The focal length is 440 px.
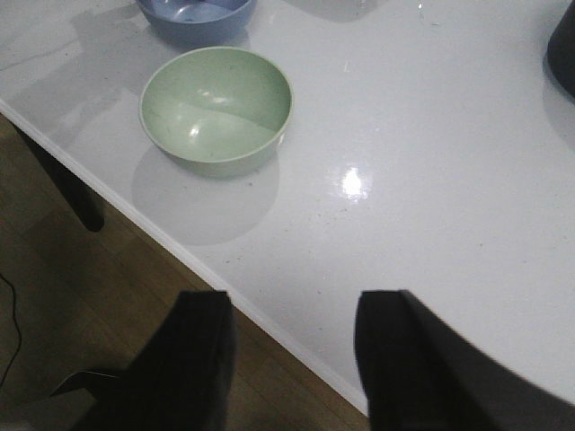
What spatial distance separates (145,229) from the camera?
1.281 feet

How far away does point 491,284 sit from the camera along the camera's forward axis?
0.367 meters

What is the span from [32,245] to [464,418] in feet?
4.435

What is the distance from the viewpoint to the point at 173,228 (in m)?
0.389

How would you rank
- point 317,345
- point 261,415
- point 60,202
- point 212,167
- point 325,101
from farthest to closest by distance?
point 60,202, point 261,415, point 325,101, point 212,167, point 317,345

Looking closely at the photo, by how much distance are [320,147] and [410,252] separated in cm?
13.3

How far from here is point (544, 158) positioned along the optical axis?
0.432 metres

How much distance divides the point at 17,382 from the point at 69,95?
88.2 cm

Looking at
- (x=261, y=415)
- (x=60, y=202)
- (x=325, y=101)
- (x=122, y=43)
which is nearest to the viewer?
(x=325, y=101)

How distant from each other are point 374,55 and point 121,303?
36.36 inches

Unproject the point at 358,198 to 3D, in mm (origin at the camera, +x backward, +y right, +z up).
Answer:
(-406, 68, 6)

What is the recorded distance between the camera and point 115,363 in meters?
1.068

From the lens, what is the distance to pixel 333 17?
0.533 m

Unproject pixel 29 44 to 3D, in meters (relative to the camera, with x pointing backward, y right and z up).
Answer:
(-0.500, -0.286, 0.180)

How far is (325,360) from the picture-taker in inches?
13.19

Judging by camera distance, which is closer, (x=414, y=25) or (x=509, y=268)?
(x=509, y=268)

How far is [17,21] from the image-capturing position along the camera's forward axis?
51.8 cm

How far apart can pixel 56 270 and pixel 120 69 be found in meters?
0.879

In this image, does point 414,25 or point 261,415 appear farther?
point 261,415

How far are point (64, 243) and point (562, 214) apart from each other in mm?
1186

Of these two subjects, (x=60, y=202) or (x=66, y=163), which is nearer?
(x=66, y=163)

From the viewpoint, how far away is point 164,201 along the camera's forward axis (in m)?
0.401

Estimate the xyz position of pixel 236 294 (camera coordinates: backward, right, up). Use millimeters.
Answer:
(-360, -39, -72)
